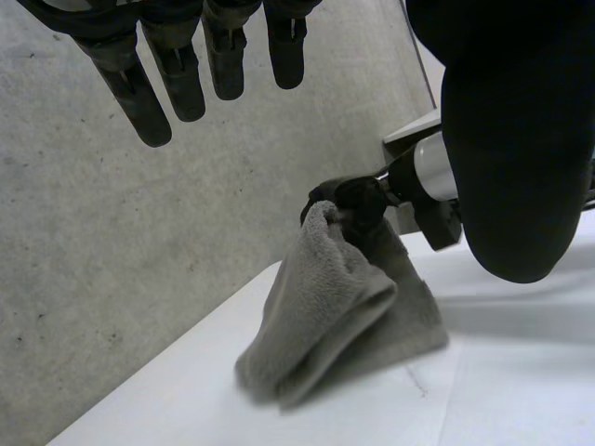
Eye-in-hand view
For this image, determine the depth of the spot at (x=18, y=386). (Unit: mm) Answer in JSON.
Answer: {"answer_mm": 514}
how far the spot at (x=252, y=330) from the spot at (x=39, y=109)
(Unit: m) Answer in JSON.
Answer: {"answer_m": 0.51}
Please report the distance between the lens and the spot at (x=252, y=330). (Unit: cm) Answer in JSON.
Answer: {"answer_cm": 60}
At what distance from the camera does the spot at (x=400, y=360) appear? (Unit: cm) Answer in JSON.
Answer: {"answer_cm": 38}
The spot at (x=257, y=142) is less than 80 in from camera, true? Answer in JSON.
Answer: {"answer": true}
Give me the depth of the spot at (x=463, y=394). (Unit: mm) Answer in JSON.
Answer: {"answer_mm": 310}
